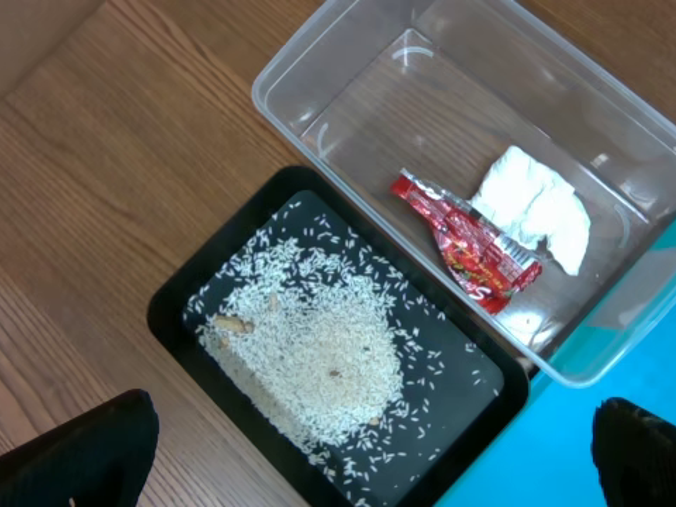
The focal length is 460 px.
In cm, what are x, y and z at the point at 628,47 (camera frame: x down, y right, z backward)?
(-19.5, 27.5, -40.7)

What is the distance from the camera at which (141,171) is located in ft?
1.499

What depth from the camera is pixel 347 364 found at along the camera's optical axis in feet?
1.295

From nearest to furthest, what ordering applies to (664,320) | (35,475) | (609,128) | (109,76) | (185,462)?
(35,475), (609,128), (664,320), (185,462), (109,76)

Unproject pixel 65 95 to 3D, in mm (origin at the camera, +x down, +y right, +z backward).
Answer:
(-160, -273, -483)

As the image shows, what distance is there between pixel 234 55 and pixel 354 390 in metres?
0.342

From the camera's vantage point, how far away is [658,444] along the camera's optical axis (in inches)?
2.76

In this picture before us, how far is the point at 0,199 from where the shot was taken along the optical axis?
475 millimetres

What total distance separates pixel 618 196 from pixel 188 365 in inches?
15.95

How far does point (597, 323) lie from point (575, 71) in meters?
0.190

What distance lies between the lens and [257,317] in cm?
41.3

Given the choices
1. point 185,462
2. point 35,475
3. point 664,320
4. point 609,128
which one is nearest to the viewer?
point 35,475

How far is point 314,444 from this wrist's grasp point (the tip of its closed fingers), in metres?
0.322

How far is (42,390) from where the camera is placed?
43.7 centimetres

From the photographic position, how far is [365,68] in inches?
17.10

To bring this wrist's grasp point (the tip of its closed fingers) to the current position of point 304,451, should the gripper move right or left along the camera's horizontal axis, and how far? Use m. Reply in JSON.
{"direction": "left", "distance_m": 0.035}

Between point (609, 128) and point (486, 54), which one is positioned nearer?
point (609, 128)

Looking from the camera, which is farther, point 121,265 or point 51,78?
point 51,78

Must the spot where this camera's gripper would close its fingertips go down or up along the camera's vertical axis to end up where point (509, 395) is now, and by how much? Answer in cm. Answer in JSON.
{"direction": "down", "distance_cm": 8.3}

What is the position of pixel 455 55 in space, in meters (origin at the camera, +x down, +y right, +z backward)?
(-0.185, 0.111, -0.420)

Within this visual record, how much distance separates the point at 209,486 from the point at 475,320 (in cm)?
26.9

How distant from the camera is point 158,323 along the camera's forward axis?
0.410m

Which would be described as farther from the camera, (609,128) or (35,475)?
(609,128)

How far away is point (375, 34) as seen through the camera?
0.406 m

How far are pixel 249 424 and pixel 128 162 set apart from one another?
0.274m

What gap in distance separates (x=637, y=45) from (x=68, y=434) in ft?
1.692

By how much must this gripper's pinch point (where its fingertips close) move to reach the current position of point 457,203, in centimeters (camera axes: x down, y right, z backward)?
(-7.5, 8.9, -27.0)
